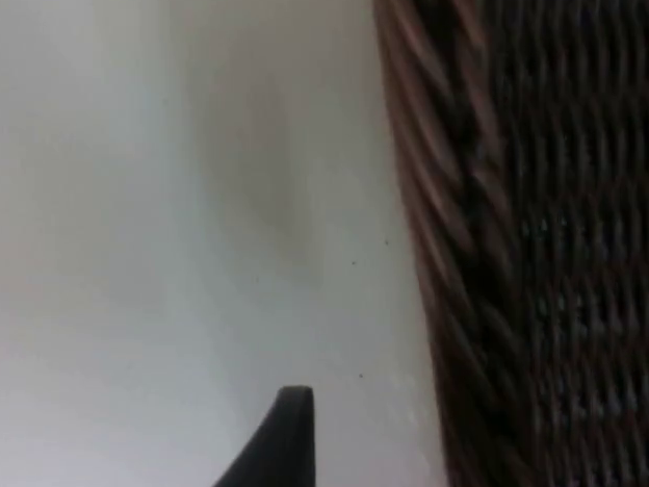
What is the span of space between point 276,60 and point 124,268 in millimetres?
65

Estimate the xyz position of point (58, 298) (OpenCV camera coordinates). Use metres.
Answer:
(-0.065, 0.013, 0.158)

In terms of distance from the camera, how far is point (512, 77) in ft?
0.568

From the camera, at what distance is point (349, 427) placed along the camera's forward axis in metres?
0.179

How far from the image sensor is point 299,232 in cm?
17.0

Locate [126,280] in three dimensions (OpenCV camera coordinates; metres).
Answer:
(-0.050, 0.009, 0.161)

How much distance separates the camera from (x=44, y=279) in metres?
0.157

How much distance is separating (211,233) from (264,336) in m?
0.031

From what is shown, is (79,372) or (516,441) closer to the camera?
(79,372)

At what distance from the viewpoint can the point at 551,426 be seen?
190 mm

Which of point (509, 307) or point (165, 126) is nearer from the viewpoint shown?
point (165, 126)

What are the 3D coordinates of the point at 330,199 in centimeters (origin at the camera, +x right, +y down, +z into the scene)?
(0.2, -1.2, 17.1)

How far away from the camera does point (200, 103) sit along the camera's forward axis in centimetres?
16.1

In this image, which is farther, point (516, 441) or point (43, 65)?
point (516, 441)

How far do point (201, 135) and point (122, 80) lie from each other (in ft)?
0.073

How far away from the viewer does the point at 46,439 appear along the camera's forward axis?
16.1cm

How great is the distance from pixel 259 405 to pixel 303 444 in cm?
4.1

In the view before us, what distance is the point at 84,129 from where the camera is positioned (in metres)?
0.155

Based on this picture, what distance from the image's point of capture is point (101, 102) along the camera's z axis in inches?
6.13
